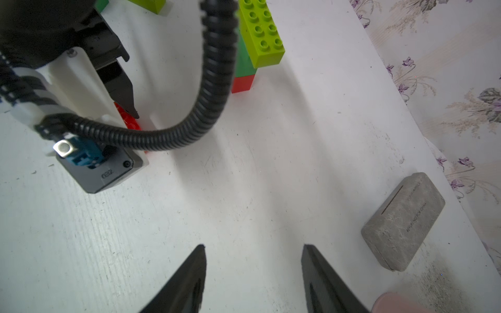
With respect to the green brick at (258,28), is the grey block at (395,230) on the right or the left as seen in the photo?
right
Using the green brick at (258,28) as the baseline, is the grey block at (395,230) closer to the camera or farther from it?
farther
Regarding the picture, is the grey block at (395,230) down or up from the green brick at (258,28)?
down
